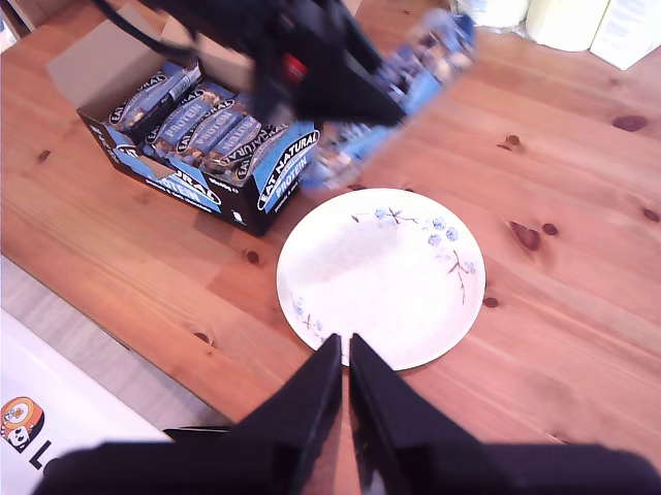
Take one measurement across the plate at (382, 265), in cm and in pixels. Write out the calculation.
True span ≈ 19.2 cm
Edge pixels: (277, 267), (483, 288)
Apparent span = √((483 - 277)² + (288 - 267)²) = 207 px
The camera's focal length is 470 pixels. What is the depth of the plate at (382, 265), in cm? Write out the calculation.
Distance from the camera = focal length · true span / apparent span = 470 · 19.2 / 207 = 43.6 cm
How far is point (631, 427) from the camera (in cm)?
38.4
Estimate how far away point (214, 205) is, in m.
0.500
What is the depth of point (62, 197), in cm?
56.4
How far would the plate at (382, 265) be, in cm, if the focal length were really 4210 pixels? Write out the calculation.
Distance from the camera = focal length · true span / apparent span = 4210 · 19.2 / 207 = 390.5 cm
